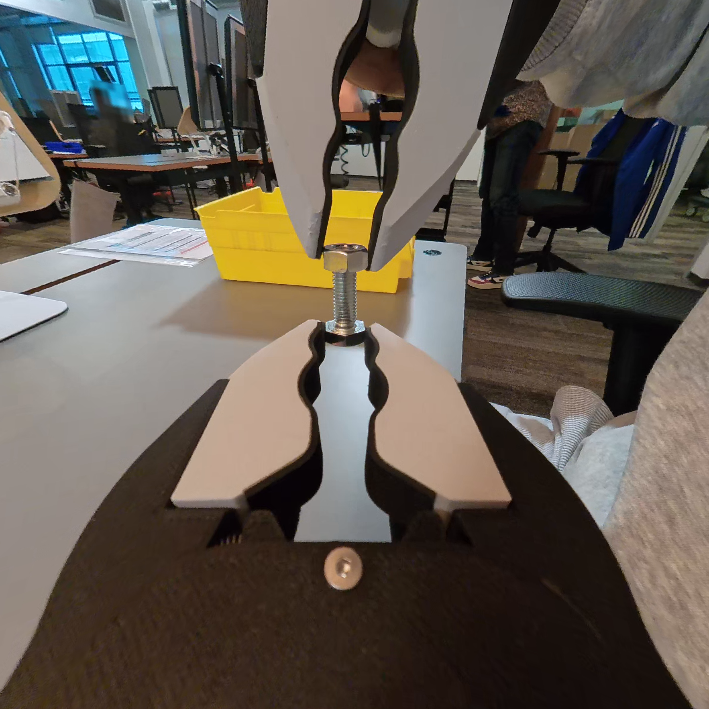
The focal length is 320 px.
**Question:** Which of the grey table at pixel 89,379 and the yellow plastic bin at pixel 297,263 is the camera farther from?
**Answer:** the yellow plastic bin

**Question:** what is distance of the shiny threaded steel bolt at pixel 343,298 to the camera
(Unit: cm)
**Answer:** 13.0 cm

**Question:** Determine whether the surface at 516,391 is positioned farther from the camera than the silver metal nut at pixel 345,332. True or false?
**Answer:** true

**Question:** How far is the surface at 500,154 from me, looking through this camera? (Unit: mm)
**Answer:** 1975 mm

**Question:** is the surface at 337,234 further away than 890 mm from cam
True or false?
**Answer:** false

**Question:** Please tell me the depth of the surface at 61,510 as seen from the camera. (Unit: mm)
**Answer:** 196 mm

